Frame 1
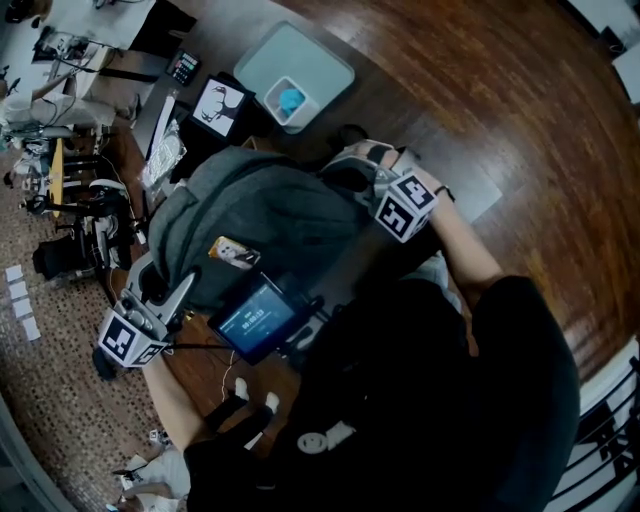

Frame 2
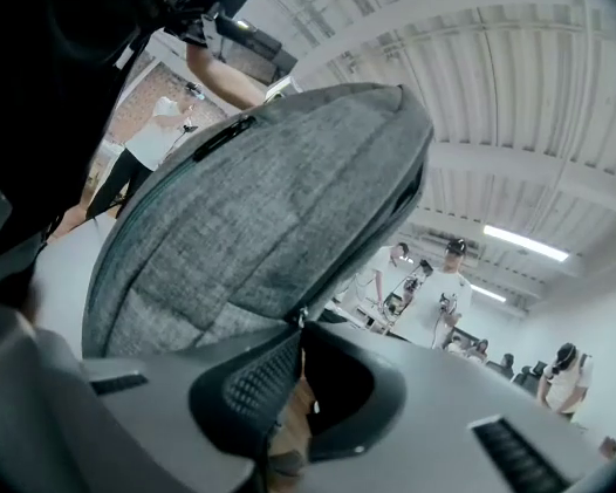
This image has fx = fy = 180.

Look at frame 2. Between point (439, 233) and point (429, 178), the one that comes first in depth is point (429, 178).
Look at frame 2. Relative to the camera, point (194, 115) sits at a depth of 2.26 meters.
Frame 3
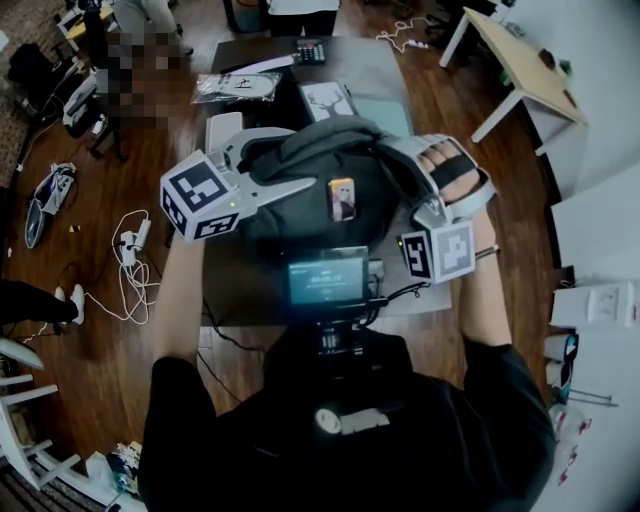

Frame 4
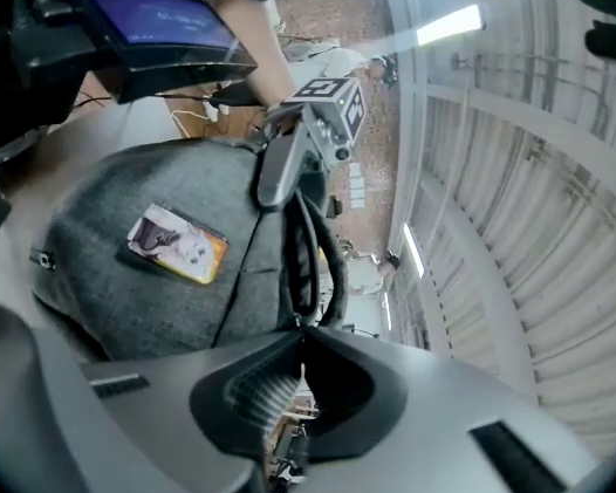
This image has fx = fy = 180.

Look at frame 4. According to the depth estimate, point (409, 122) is 2.43 meters from the camera.
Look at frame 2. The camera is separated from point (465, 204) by 2.32 meters.
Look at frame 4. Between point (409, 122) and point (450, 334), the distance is 3.67 meters.
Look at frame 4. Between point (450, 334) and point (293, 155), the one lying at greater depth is point (450, 334).
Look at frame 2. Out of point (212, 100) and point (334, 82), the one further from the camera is point (212, 100).
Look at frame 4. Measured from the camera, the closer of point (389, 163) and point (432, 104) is point (432, 104).
